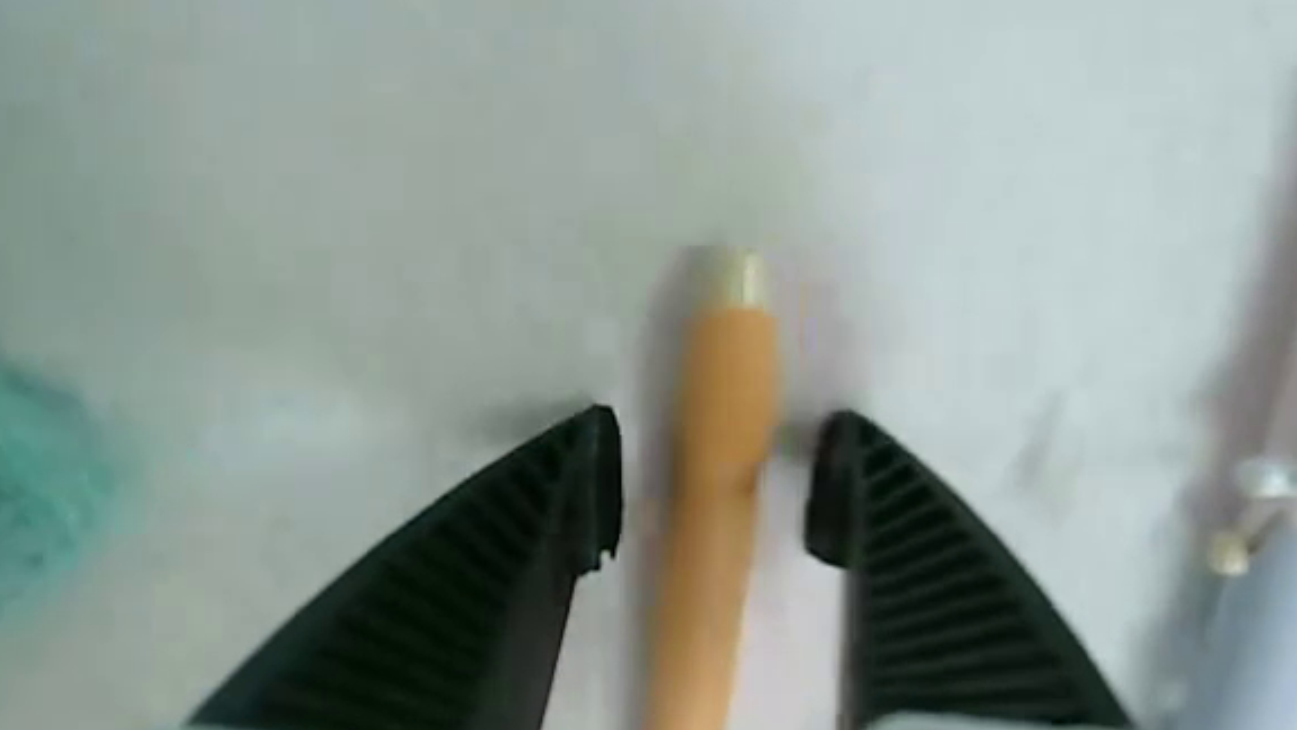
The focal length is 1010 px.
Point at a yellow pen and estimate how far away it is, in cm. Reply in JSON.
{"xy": [712, 431], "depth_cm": 11.9}
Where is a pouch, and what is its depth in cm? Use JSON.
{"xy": [3, 474], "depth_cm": 12.5}
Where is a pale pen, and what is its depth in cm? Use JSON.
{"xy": [1289, 566], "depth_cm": 12.4}
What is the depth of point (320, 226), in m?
0.115
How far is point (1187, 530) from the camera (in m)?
0.129
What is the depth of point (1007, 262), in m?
0.117
